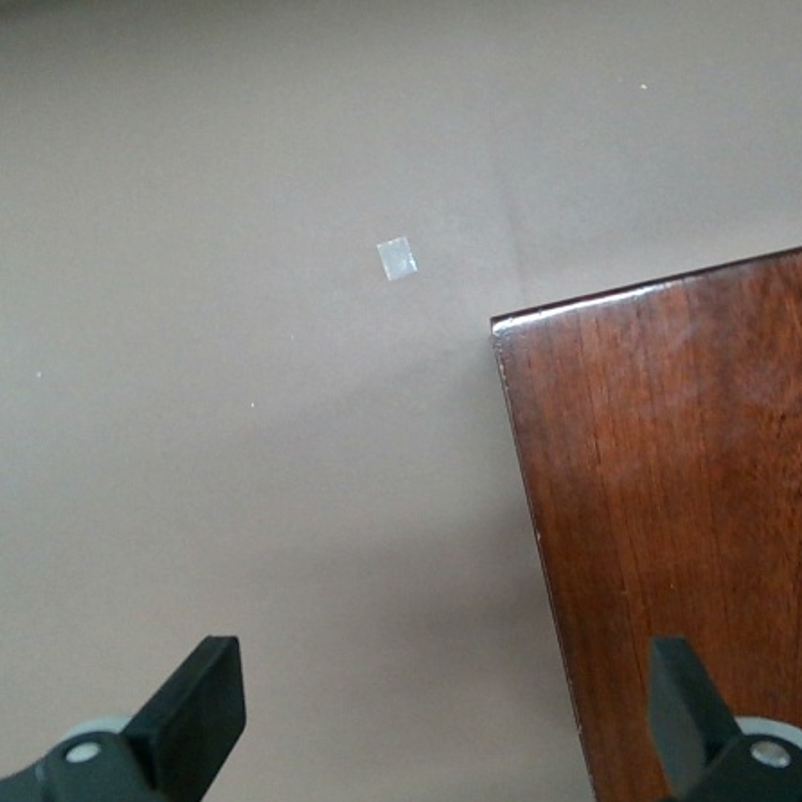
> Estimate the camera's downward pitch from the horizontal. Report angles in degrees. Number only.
83
